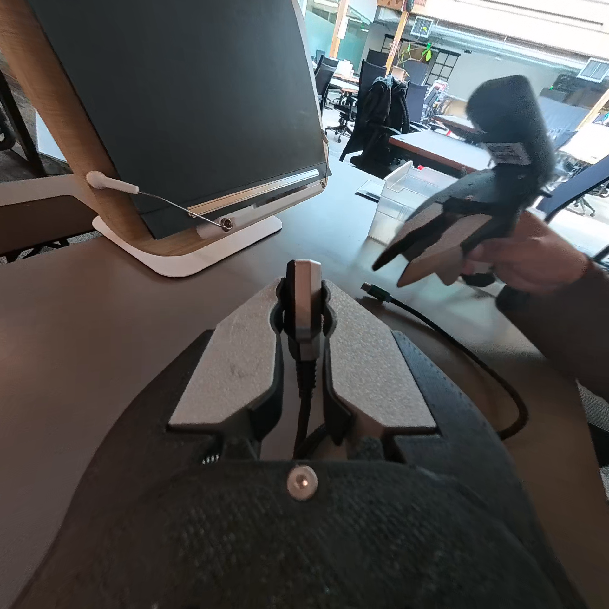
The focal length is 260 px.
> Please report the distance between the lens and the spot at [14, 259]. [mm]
278mm
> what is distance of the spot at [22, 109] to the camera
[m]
2.285m
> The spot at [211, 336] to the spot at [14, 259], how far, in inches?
13.5in
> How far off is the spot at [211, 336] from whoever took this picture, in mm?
92mm
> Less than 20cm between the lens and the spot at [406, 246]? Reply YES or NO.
NO
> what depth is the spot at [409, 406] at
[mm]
68mm
